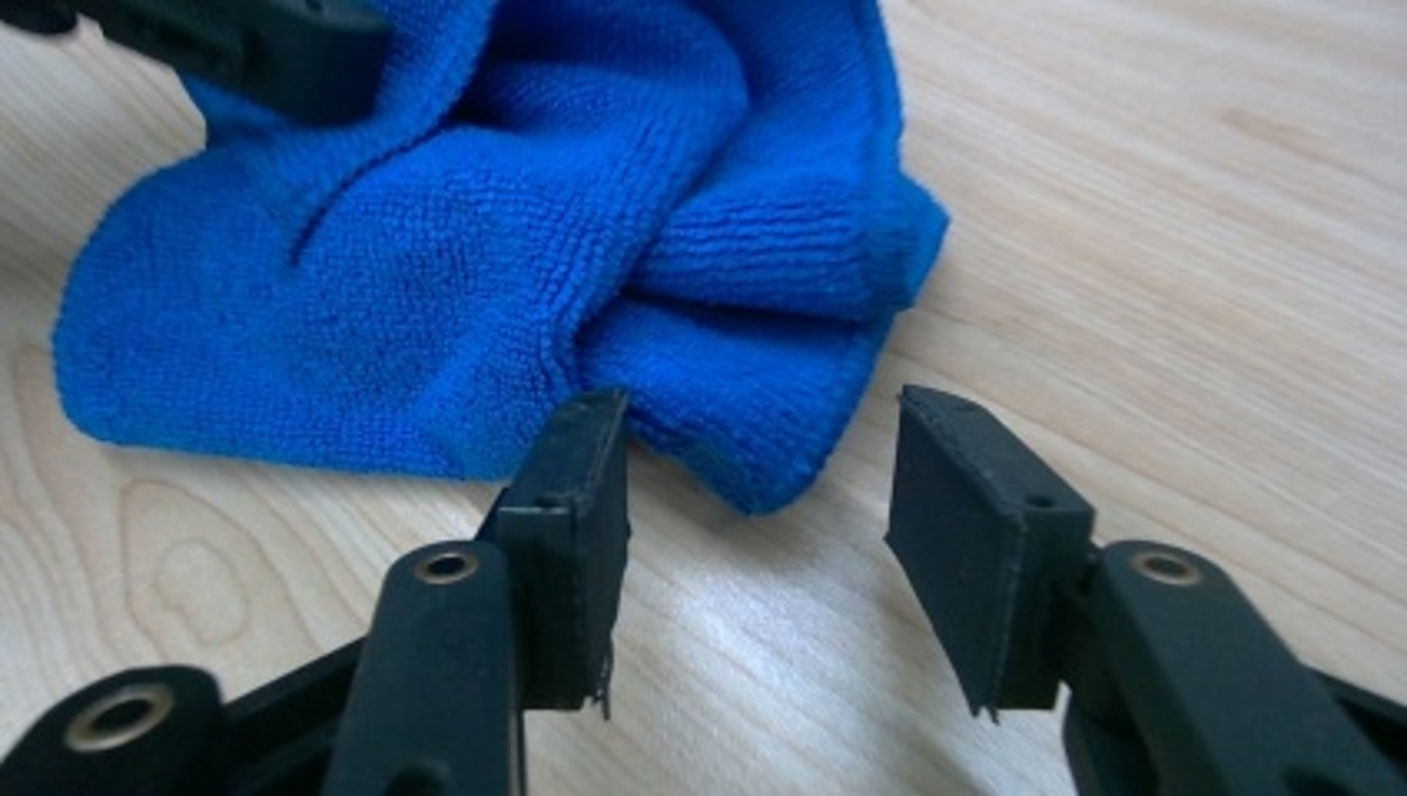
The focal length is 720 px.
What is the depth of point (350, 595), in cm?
12.5
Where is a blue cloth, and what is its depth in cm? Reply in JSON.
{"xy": [618, 207], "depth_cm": 12.4}
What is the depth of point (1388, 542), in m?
0.115
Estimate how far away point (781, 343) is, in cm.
12.7
